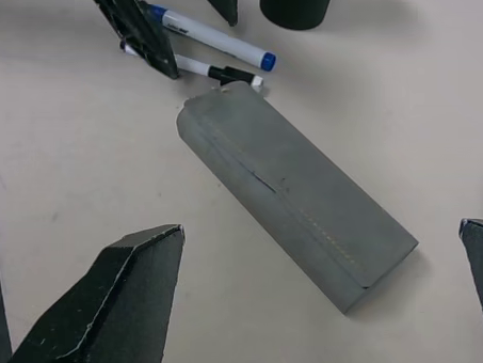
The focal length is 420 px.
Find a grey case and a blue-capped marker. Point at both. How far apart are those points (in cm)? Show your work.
Grey case: pixel (344, 240), depth ≈ 21.7 cm
Blue-capped marker: pixel (174, 21), depth ≈ 31.0 cm
Difference in the image plane ≈ 18.8 cm
Depth difference = 31.0 - 21.7 = 9.3 cm
Straight-line distance = √(difference in the image plane² + depth difference²) = √(18.8² + 9.3²) = 21.0 cm
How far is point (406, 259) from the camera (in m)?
0.24
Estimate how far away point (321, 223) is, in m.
0.22
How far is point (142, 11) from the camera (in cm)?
25.0
